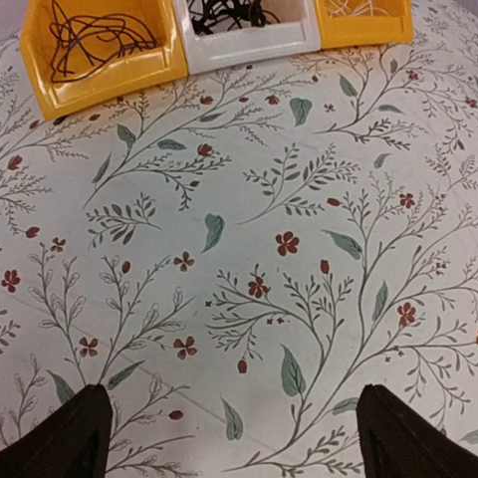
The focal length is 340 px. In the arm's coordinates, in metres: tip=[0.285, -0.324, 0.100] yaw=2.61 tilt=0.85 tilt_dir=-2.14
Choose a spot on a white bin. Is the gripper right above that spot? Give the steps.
White bin: pixel (297, 34)
Where the gripper would land: (227, 388)
Gap right in the picture ≈ 0.057 m
Gap up in the picture ≈ 0.269 m
Picture right, in the arm's axes = (cos(yaw), sin(yaw)) = (cos(2.61), sin(2.61)) = (-0.862, 0.507)
Picture up, in the arm's axes = (-sin(yaw), cos(yaw)) = (-0.507, -0.862)
Move = gap right × picture right + gap up × picture up = 0.057 × (-0.862, 0.507) + 0.269 × (-0.507, -0.862) = (-0.186, -0.203) m
New position = tip + move = (0.285, -0.324) + (-0.186, -0.203) = (0.099, -0.527) m
Length of the move = √((-0.186)² + (-0.203)²) = 0.275 m
Lined up (within 0.02 m)? 0.275 ≥ 0.02, so no
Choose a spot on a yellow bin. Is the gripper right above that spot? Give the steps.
Yellow bin: pixel (111, 70)
Where the gripper would land: (227, 388)
Gap right in the picture ≈ -0.091 m
Gap up in the picture ≈ 0.213 m
Picture right, in the arm's axes = (cos(yaw), sin(yaw)) = (cos(2.61), sin(2.61)) = (-0.862, 0.507)
Picture up, in the arm's axes = (-sin(yaw), cos(yaw)) = (-0.507, -0.862)
Move = gap right × picture right + gap up × picture up = -0.091 × (-0.862, 0.507) + 0.213 × (-0.507, -0.862) = (-0.030, -0.230) m
New position = tip + move = (0.285, -0.324) + (-0.030, -0.230) = (0.255, -0.554) m
Length of the move = √((-0.030)² + (-0.230)²) = 0.232 m
Lined up (within 0.02 m)? 0.232 ≥ 0.02, so no
